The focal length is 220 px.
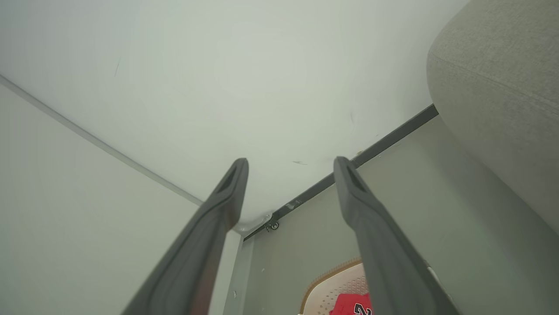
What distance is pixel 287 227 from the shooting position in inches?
39.57

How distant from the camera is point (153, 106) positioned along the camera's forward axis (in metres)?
0.771

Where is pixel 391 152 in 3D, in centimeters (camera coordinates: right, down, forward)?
(39.4, -7.7, 78.4)

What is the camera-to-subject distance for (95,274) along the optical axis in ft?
2.114

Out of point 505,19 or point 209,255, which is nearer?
point 209,255

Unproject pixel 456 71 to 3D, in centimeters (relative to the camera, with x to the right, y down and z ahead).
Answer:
(25.1, -14.7, 30.9)

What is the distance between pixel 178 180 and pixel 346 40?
0.862m

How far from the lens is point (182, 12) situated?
578mm

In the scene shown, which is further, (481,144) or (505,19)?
(481,144)

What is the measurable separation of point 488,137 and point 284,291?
74.7 cm

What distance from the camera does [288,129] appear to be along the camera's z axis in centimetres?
78.5

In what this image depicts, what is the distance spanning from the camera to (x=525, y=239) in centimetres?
39.6

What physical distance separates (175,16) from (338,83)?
50.1cm

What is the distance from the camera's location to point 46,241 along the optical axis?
60.8 cm

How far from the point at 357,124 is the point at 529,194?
53.1 cm

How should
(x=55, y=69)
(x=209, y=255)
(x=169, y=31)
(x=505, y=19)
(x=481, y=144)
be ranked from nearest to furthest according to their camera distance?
(x=209, y=255) → (x=505, y=19) → (x=481, y=144) → (x=169, y=31) → (x=55, y=69)

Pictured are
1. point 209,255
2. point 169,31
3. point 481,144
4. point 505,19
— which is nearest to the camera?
point 209,255

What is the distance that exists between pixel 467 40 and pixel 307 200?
2.569ft

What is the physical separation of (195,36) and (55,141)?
687mm

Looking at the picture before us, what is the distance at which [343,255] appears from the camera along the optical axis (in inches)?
27.16

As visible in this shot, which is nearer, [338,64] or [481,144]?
[481,144]

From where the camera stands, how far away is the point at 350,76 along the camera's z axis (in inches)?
25.86

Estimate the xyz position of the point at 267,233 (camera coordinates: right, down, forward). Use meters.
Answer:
(-0.078, 0.307, 1.106)
